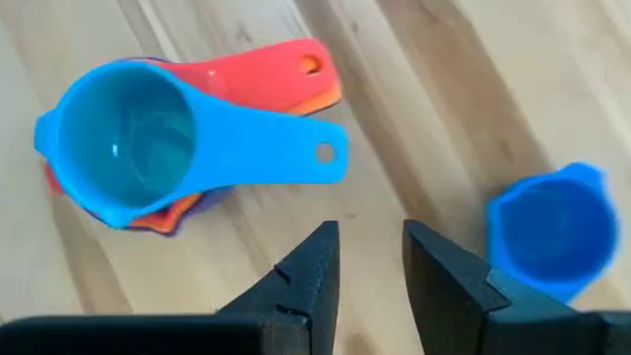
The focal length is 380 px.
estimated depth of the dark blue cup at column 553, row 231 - 197 millimetres
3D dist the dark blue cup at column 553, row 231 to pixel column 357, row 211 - 109 millimetres
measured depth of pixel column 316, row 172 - 177 millimetres
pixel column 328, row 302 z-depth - 76 millimetres
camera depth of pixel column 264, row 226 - 237 millimetres
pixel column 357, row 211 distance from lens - 229 millimetres
